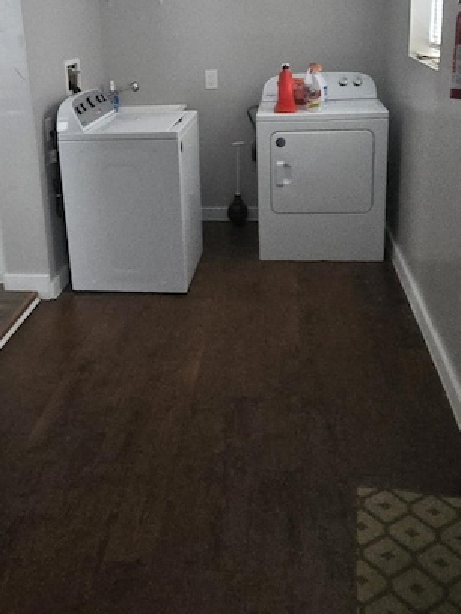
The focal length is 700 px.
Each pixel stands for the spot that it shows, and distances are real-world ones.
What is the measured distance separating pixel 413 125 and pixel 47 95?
5.85ft

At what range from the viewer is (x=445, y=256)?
8.77 ft

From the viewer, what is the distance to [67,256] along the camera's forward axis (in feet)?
12.3

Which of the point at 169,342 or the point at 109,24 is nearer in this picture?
the point at 169,342

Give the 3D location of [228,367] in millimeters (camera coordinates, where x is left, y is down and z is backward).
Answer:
(13, 237, -2870)

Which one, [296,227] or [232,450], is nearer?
[232,450]

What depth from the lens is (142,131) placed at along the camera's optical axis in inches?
129

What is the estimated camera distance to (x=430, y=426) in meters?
2.47

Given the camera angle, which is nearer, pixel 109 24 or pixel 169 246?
pixel 169 246

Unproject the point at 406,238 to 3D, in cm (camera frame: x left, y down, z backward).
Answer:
(-89, -36, -361)

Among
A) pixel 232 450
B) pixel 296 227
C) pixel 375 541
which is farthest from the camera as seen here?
pixel 296 227

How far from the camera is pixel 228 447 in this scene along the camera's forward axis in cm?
239

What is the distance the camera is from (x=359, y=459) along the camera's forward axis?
2.31 m

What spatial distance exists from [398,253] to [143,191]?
140 cm

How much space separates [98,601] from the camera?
1816 millimetres

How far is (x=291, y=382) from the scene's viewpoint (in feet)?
9.02

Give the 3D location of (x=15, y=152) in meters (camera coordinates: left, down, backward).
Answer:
(1.03, -0.74, -3.25)

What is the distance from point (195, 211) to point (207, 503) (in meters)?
1.98

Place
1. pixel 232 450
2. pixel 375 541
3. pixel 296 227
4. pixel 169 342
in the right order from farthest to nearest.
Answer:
pixel 296 227 > pixel 169 342 > pixel 232 450 > pixel 375 541

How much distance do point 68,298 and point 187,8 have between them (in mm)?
1928

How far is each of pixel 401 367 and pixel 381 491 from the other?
30.6 inches

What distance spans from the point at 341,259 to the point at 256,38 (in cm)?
145

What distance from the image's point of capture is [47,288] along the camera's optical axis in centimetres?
352
